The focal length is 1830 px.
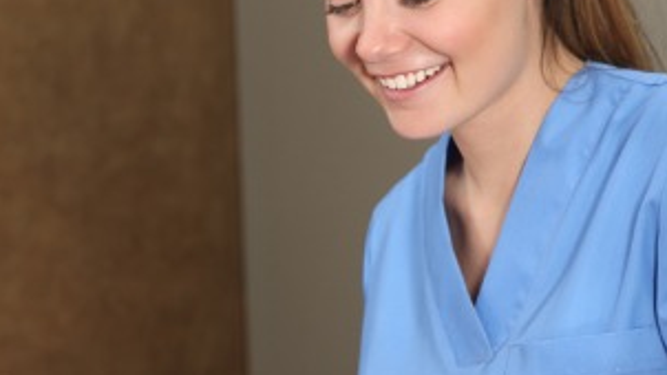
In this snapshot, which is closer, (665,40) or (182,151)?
(665,40)

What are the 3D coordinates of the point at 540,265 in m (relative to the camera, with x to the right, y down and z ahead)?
(0.20, 0.08, 1.83)

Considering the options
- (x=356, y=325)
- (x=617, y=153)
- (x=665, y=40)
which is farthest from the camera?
(x=356, y=325)

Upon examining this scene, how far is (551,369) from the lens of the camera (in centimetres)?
178

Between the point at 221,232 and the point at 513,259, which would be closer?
the point at 513,259

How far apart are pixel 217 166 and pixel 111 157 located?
0.33 metres

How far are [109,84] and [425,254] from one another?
8.36 feet

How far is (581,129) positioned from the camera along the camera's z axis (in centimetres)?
187

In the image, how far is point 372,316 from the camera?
6.59 ft

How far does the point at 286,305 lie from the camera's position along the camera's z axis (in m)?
4.61

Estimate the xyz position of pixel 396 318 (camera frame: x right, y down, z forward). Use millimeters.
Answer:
(67, 141, 1969)

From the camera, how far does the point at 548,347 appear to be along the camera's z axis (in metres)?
1.78

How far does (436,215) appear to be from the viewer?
1989 millimetres

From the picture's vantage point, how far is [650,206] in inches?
69.4

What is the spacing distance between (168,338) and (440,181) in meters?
2.66

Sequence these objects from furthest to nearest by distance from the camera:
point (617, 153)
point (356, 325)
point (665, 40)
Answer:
point (356, 325) > point (665, 40) > point (617, 153)

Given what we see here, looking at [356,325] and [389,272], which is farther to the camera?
[356,325]

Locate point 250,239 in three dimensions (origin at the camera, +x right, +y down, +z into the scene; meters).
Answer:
(-0.21, 0.13, 4.71)

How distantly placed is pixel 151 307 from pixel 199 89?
0.57m

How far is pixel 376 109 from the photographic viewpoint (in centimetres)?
422

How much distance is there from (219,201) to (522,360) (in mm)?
2928

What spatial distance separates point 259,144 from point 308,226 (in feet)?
0.89

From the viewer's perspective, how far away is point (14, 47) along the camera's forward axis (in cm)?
422
